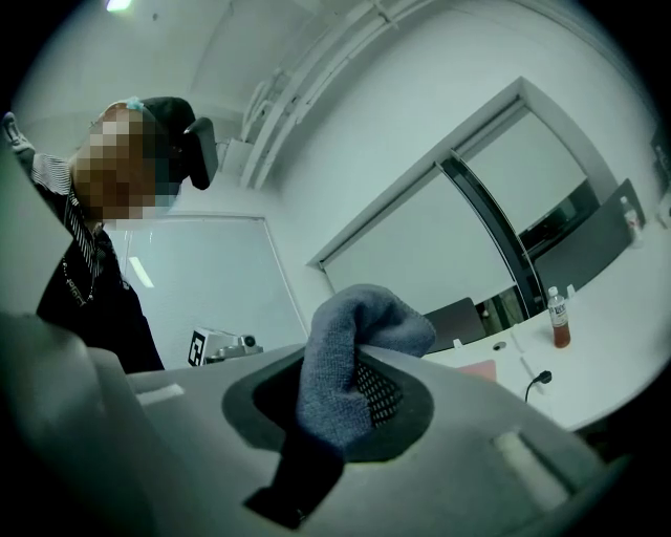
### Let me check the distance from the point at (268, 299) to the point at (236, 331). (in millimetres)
~335 millimetres

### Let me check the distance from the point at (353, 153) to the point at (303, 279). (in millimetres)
~1101 millimetres

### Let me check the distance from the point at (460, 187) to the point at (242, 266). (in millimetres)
~1572 millimetres

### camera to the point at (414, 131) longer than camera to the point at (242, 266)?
No

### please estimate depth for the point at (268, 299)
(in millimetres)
1140 millimetres, roughly.

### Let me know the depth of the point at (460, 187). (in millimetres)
The point at (460, 187) sits about 727 millimetres away.

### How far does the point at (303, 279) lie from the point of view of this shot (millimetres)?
The camera is 1401 millimetres from the point at (303, 279).

